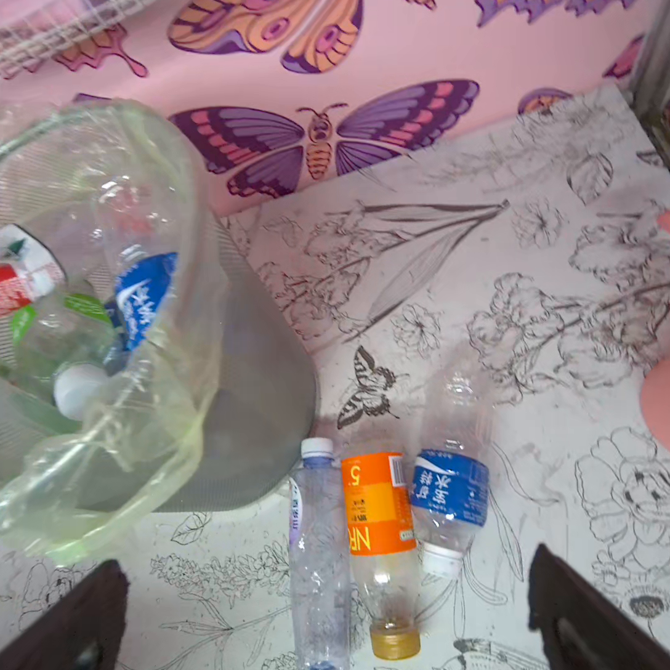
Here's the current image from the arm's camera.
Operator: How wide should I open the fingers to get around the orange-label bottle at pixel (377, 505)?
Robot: 5.4 centimeters.
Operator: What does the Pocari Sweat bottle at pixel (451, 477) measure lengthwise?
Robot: 20.9 centimeters.
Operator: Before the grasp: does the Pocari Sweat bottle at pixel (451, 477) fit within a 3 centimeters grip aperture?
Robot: No.
